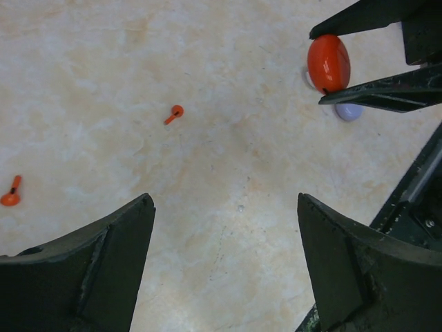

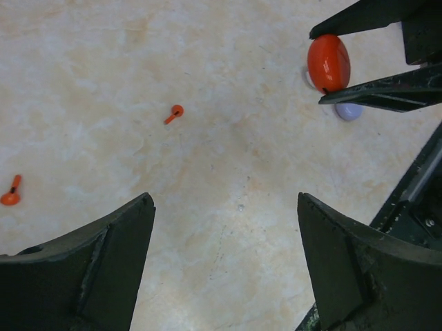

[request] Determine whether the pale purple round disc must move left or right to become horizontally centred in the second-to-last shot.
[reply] left
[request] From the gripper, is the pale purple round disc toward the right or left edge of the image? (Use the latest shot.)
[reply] right
